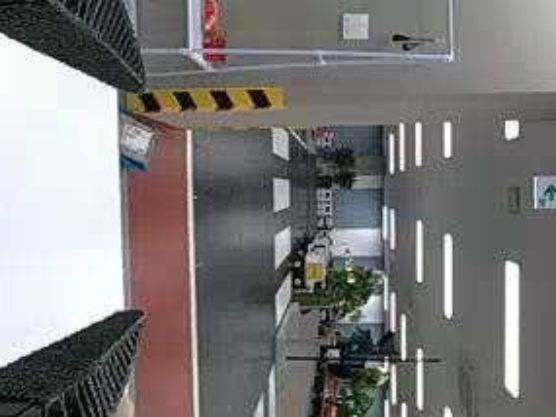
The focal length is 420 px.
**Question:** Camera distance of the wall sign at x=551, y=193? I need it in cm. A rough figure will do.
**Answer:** 273 cm

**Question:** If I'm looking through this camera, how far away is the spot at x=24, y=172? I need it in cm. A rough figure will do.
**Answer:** 41 cm

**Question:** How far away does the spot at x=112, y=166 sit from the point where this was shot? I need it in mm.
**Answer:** 551 mm

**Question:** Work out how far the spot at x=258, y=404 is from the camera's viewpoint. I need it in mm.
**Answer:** 5377 mm

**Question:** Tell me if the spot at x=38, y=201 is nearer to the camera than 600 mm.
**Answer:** Yep

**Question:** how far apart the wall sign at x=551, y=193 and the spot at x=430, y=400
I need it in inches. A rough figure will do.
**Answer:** 237 in

